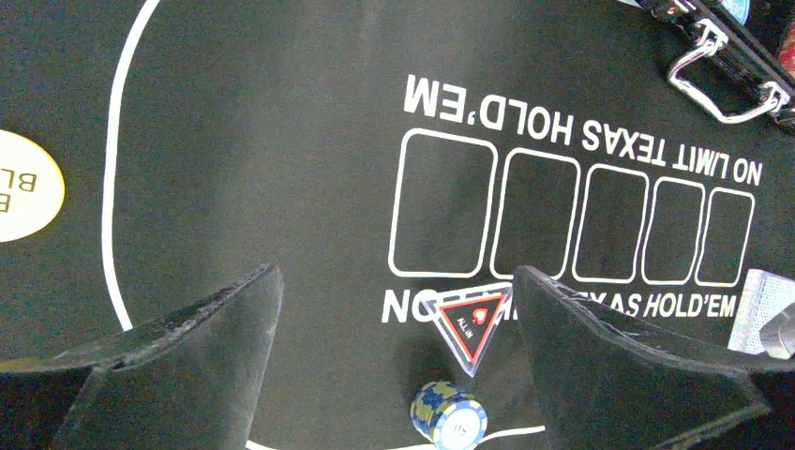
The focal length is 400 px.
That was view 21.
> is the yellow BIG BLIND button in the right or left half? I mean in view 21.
left
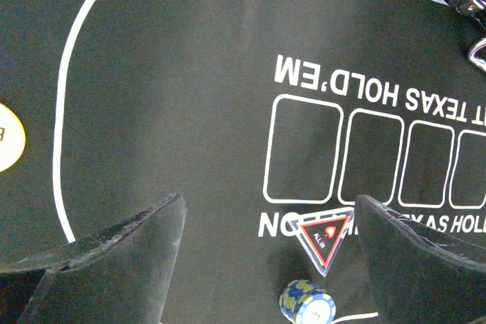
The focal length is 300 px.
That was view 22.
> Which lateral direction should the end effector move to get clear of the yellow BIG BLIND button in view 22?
right
